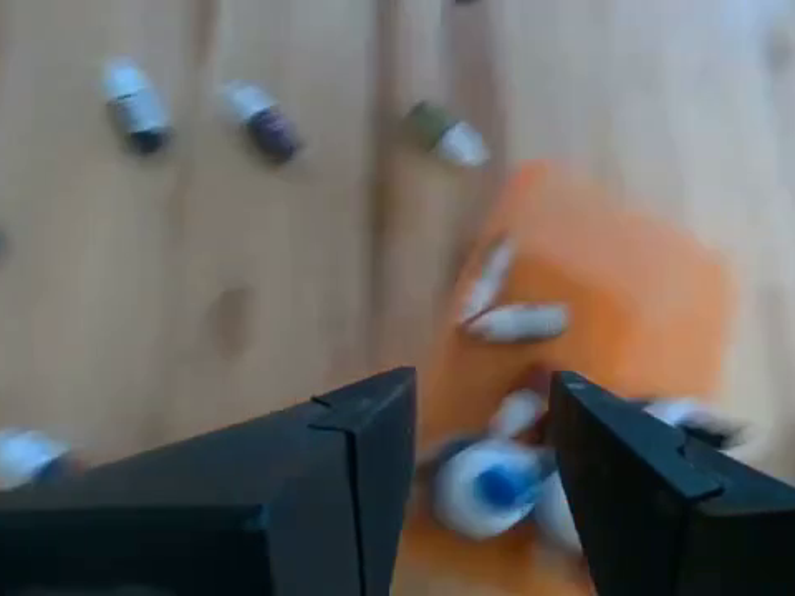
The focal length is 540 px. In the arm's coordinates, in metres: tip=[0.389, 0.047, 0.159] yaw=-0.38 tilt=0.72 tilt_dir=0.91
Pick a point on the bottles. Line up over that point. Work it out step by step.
Bottles: pixel (497, 480)
Going straight down, the gripper lands at: (383, 441)
Offset right in the image ~ 0.024 m
Offset up in the image ~ -0.017 m
Image right, in the arm's axes = (cos(yaw), sin(yaw)) = (cos(-0.38), sin(-0.38)) = (0.929, -0.371)
Image up, in the arm's axes = (-sin(yaw), cos(yaw)) = (0.371, 0.929)
Move = offset right * image right + offset up * image up = 0.024 * (0.929, -0.371) + (-0.017) * (0.371, 0.929) = (0.016, -0.025) m
New position = tip + move = (0.389, 0.047) + (0.016, -0.025) = (0.405, 0.022) m
Length of the move = sqrt(0.016**2 + (-0.025)**2) = 0.030 m
Lined up before the move (within 0.02 m)? 0.030 >= 0.02, so no
